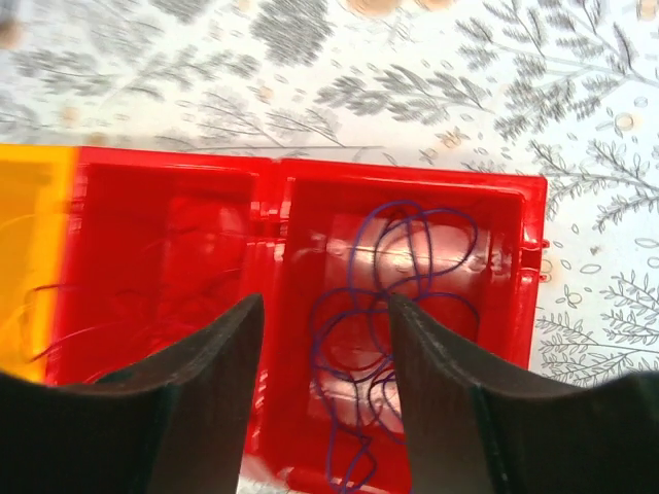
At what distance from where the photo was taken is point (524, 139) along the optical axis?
0.789 ft

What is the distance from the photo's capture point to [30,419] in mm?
40

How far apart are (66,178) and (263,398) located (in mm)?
162

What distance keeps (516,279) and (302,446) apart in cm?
15.1

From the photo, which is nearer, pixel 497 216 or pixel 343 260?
pixel 497 216

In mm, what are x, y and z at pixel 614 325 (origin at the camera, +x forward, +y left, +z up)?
(223, -159, -42)

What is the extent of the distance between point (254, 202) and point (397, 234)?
9.6cm

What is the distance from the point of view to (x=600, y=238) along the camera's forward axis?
22.8cm

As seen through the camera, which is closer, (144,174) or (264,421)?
(264,421)

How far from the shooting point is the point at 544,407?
0.044 m

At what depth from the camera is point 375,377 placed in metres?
0.250

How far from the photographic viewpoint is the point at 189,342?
3.80 inches

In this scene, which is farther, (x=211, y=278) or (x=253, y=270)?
(x=211, y=278)

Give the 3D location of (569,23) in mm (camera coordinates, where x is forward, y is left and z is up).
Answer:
(238, -143, 136)

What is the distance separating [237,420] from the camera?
10.9cm

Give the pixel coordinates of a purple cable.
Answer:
(355, 247)

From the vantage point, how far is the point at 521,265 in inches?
6.49

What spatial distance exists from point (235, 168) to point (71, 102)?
22.0 cm
